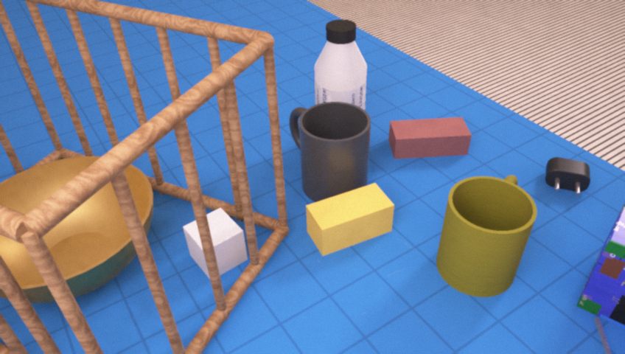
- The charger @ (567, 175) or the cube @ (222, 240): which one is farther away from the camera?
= charger
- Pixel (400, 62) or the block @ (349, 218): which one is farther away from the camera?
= pixel (400, 62)
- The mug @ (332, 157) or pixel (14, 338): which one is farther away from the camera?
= mug @ (332, 157)
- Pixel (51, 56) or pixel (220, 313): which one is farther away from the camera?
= pixel (51, 56)
